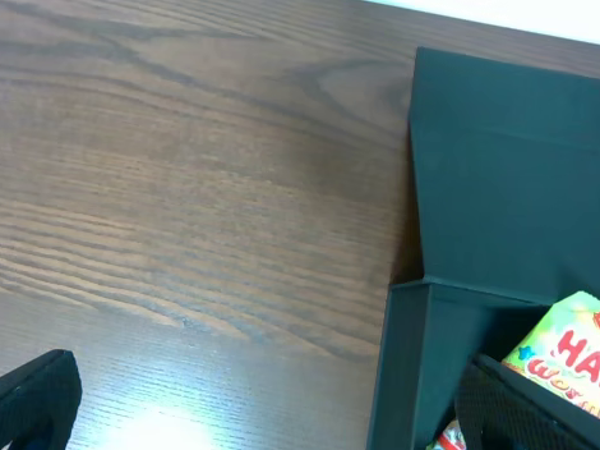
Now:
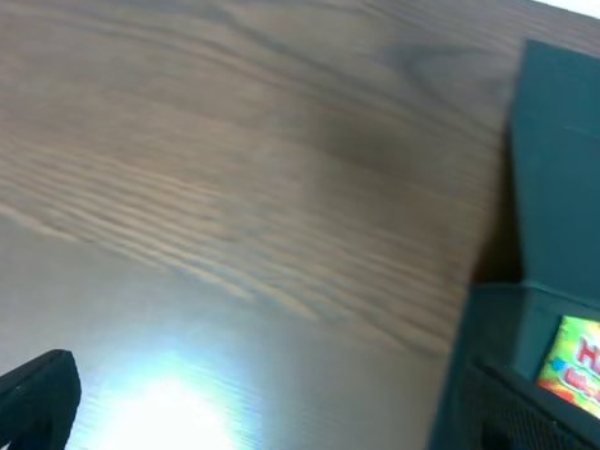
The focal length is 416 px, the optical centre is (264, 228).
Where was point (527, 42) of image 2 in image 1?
[420, 50]
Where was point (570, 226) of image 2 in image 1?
[470, 219]
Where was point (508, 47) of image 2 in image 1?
[404, 57]
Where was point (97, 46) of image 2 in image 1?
[6, 95]
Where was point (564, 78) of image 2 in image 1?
[458, 80]
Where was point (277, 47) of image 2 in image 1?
[183, 79]
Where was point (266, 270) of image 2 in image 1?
[190, 296]
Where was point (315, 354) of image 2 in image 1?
[247, 374]
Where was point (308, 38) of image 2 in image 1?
[212, 67]
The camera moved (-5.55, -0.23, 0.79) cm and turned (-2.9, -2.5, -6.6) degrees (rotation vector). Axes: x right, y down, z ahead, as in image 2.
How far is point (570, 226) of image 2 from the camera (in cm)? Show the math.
Match in image 1: (470, 219)
Lens distortion: small
Without the rotation = (470, 219) rotated by (2.9, 2.5, 6.6) degrees = (494, 223)
Shift in x = 494 − 570 = -76 px
Pixels from centre = 494 − 264 = 230 px
Depth = (focal length × move right − pixels from centre × move ahead) / shift = (416 × (-5.55) − 230 × 0.79) / (-76) = (-2308.8 − 181.7) / (-76) = -2490.5 / (-76) = 32.8 cm
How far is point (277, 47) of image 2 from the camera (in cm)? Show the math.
Match in image 1: (183, 79)
Lens distortion: small
Without the rotation = (183, 79) rotated by (2.9, 2.5, 6.6) degrees = (219, 48)
Shift in x = 219 − 277 = -58 px
Pixels from centre = 219 − 264 = -45 px
Depth = (focal length × move right − pixels from centre × move ahead) / shift = (416 × (-5.55) − (-45) × 0.79) / (-58) = (-2308.8 − (-35.55)) / (-58) = -2273.25 / (-58) = 39.2 cm
